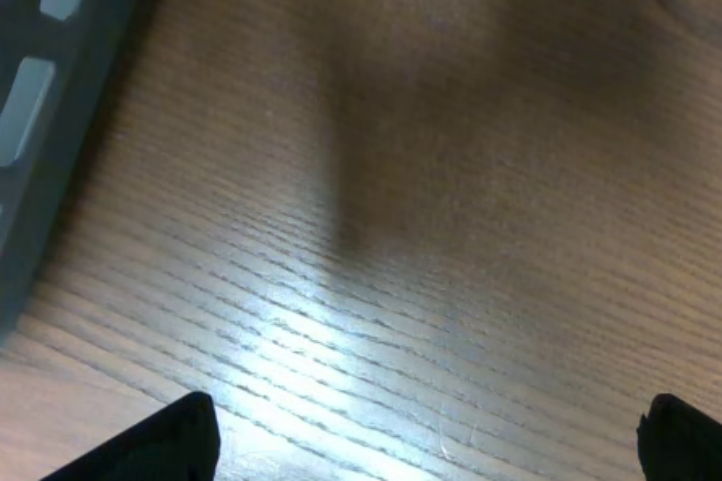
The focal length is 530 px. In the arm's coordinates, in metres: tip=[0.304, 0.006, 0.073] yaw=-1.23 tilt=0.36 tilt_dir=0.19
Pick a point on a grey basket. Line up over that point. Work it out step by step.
Grey basket: pixel (16, 8)
Where the gripper would land: (406, 311)
Offset right in the picture ≈ -0.086 m
Offset up in the picture ≈ 0.080 m
Picture right, in the arm's axes = (cos(yaw), sin(yaw)) = (cos(-1.23), sin(-1.23)) = (0.334, -0.942)
Picture up, in the arm's axes = (-sin(yaw), cos(yaw)) = (0.942, 0.334)
Move = offset right × picture right + offset up × picture up = -0.086 × (0.334, -0.942) + 0.080 × (0.942, 0.334) = (0.047, 0.108) m
New position = tip + move = (0.304, 0.006) + (0.047, 0.108) = (0.351, 0.114) m
Distance to move = √(0.047² + 0.108²) = 0.118 m
Lined up to begin with (within 0.02 m)? 0.118 ≥ 0.02, so no
